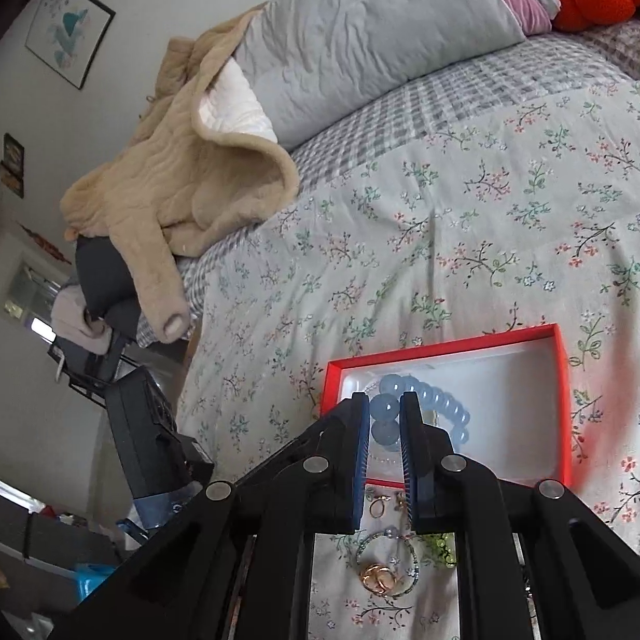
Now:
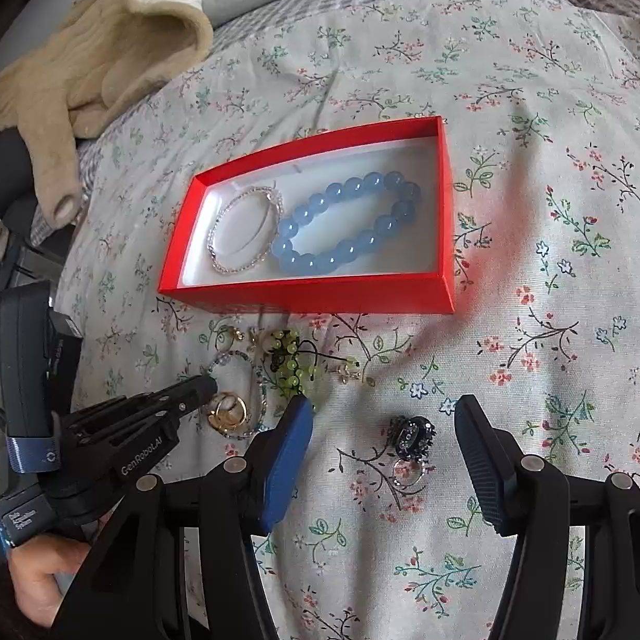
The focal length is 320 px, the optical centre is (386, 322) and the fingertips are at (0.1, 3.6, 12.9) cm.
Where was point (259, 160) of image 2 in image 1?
[392, 355]
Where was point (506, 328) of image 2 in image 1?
[612, 493]
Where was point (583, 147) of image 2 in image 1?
out of view
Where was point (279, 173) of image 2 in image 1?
[412, 368]
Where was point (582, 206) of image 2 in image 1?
out of view
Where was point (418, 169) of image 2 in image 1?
[539, 375]
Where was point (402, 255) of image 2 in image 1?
[530, 453]
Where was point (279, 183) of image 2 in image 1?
[414, 377]
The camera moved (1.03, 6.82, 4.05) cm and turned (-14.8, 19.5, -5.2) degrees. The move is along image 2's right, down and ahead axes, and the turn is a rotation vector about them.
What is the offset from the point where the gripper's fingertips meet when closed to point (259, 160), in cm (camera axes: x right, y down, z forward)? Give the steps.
Match in image 1: (392, 355)
Lens distortion: too large to triangulate
Depth ≈ 17.7 cm
Right of the camera ≈ -8.2 cm
Down from the camera ≈ -10.5 cm
Offset = (right, down, depth) - fingertips = (-8.2, -10.5, 17.7) - (0.1, 3.6, 12.9) = (-8.3, -14.1, 4.8) cm
Between the fingers? no
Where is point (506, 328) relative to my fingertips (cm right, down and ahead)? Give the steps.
Match in image 1: (612, 493)
Lens distortion: too large to triangulate
Depth ≈ 16.0 cm
Right of the camera ≈ 6.3 cm
Down from the camera ≈ 0.3 cm
Offset = (right, down, depth) - fingertips = (6.3, 0.3, 16.0) - (0.1, 3.6, 12.9) = (6.2, -3.3, 3.1) cm
Between the fingers? no
